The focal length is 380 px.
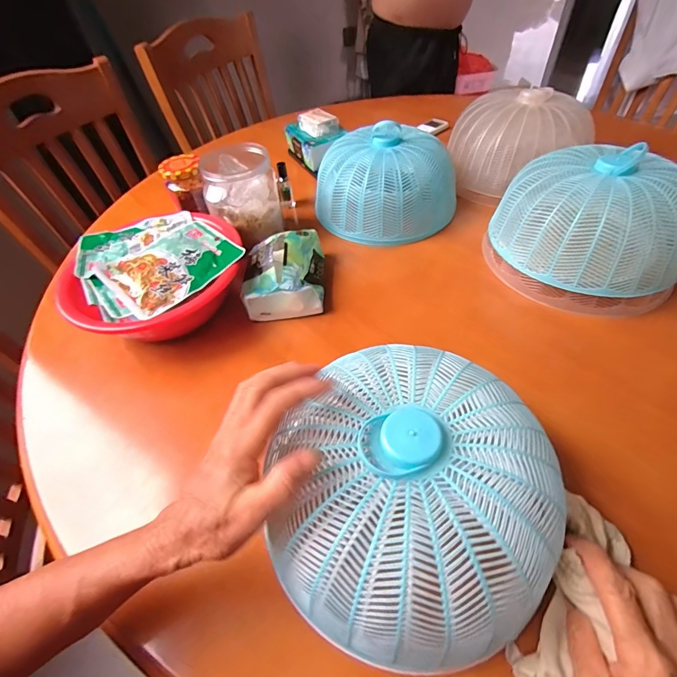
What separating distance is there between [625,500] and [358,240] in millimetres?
469

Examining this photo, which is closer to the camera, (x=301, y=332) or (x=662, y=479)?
(x=662, y=479)

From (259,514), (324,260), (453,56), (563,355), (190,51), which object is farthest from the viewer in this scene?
(453,56)

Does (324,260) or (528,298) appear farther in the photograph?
(324,260)

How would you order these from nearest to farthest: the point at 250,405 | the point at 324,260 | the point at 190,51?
the point at 250,405 < the point at 324,260 < the point at 190,51

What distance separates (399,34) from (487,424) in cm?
132.6

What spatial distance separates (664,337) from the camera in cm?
45.0

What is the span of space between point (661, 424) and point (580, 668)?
0.856 feet

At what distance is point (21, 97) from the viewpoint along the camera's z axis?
81.8 cm

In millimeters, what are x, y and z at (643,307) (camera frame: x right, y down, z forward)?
(377, -38, 466)

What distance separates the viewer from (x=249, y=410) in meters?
0.260

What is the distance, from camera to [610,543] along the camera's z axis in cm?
31.0

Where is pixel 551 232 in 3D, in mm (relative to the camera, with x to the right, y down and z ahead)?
(257, -128, 454)

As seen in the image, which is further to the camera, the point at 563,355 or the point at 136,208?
the point at 136,208

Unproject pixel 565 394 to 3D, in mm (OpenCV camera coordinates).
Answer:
(253, 63, 420)

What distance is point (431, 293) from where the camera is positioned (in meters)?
0.537

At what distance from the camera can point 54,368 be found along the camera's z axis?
1.620ft

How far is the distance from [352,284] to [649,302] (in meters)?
0.375

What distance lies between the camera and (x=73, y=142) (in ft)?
3.033

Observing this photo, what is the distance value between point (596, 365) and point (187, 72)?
1257mm

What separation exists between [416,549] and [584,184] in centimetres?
44.4

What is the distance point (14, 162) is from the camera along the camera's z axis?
0.845 meters

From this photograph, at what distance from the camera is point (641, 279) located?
1.445 feet
